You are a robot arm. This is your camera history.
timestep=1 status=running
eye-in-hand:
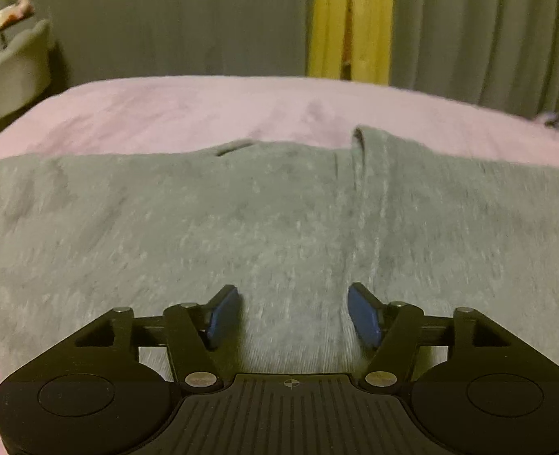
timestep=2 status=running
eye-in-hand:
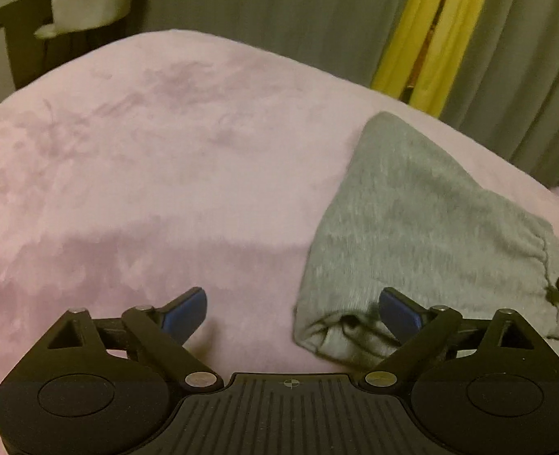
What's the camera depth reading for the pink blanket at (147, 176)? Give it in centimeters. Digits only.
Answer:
28.5
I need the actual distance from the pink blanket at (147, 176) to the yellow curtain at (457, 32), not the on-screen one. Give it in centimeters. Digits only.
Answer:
115.6
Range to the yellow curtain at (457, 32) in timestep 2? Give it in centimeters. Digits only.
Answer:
80.1
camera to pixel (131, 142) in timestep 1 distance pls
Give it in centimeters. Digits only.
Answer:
29.7
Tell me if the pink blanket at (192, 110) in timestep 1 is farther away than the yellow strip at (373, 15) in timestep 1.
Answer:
nope
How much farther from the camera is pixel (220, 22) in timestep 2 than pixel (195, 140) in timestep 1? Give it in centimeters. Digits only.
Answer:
79.0
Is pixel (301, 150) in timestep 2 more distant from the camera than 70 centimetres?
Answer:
nope
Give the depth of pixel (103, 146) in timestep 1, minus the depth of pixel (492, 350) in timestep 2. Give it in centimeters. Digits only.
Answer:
23.4
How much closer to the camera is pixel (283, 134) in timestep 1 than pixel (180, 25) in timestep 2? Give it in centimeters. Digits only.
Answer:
84.7
